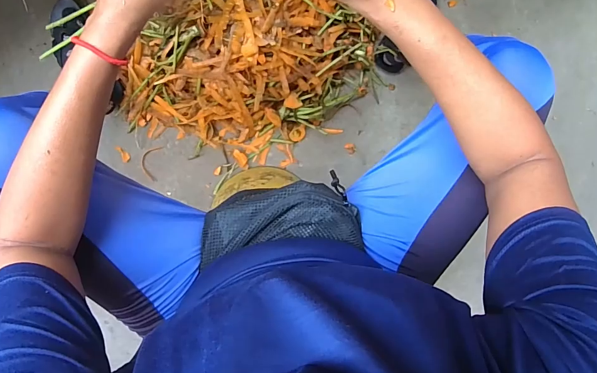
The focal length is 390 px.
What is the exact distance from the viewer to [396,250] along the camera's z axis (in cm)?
45.5

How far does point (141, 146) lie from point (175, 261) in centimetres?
44.5

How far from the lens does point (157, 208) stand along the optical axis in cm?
42.8

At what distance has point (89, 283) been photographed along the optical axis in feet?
1.248

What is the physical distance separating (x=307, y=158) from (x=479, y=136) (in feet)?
1.867

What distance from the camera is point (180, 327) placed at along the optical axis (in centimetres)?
25.1

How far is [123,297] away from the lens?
39.1cm

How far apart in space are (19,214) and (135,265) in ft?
0.545

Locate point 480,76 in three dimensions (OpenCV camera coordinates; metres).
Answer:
(0.157, -0.086, 0.290)

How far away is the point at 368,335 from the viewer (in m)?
0.226

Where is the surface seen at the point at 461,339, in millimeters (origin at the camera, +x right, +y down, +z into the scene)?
(102, 96, 210)

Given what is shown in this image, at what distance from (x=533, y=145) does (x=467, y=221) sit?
0.158m

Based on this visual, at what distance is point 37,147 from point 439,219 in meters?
0.409

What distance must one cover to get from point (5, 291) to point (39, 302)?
2.9cm

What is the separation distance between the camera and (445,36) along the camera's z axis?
0.284 meters

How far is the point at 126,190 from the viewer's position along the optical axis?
15.48 inches

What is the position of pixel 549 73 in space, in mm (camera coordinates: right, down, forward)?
(290, -112, 356)

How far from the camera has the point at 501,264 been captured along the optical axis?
261 millimetres
